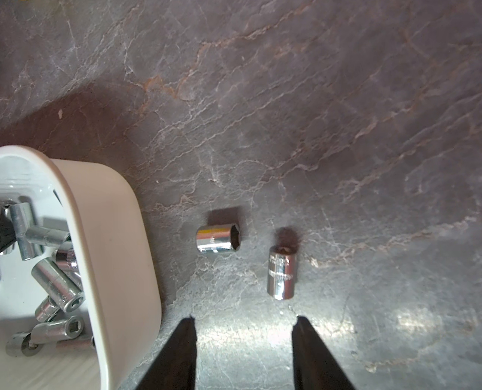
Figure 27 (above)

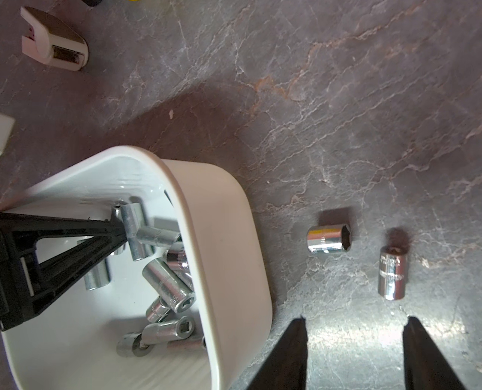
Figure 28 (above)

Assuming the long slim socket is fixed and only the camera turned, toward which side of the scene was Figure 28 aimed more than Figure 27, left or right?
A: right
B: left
B
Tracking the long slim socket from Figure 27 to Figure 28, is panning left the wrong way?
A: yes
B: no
A
